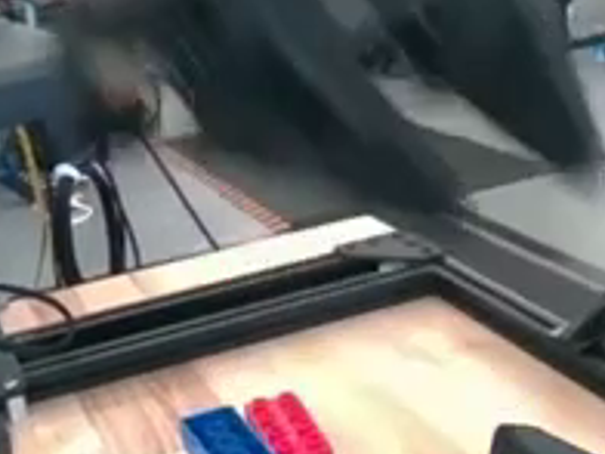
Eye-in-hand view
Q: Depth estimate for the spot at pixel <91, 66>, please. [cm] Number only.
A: 26.5
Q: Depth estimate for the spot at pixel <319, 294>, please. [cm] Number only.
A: 71.9
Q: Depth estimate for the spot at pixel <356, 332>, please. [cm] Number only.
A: 68.9
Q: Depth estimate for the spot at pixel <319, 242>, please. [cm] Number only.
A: 82.5
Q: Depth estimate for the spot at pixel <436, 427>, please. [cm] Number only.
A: 57.3
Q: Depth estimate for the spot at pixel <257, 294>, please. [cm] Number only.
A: 73.3
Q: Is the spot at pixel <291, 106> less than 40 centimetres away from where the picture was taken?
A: Yes
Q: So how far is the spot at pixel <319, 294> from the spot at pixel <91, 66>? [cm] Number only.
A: 46.8
